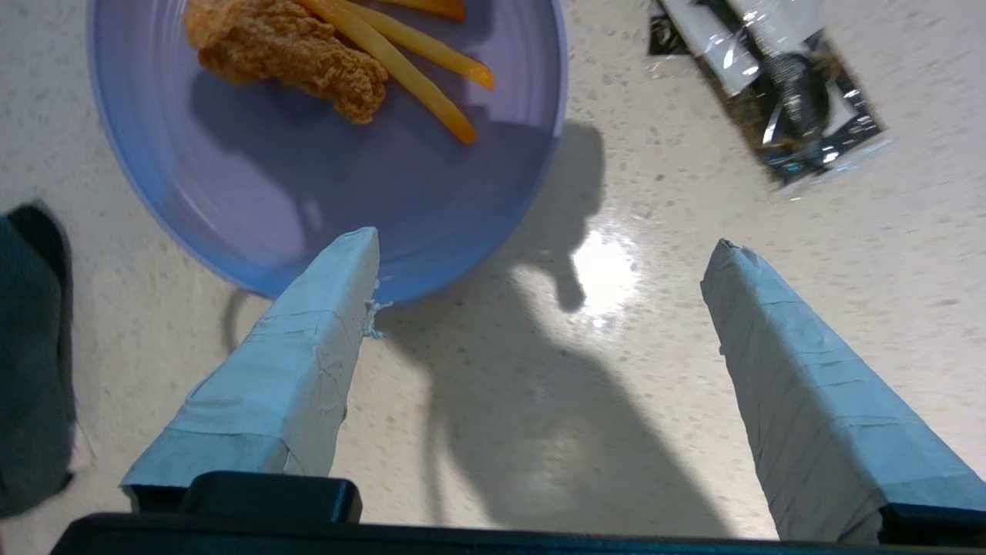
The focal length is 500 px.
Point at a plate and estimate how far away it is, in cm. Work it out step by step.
Location: (324, 177)
Edges: (115, 152), (555, 152)
Apparent size = 555 - 115 = 440 px
Physical size ≈ 18.8 cm
Distance from the camera = focal length * physical size / apparent size = 500 * 18.8 / 440 = 21.4 cm
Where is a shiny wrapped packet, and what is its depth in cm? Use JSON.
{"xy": [778, 85], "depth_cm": 21.2}
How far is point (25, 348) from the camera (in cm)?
24.3
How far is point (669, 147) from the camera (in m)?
0.227
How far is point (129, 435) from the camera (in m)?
0.267
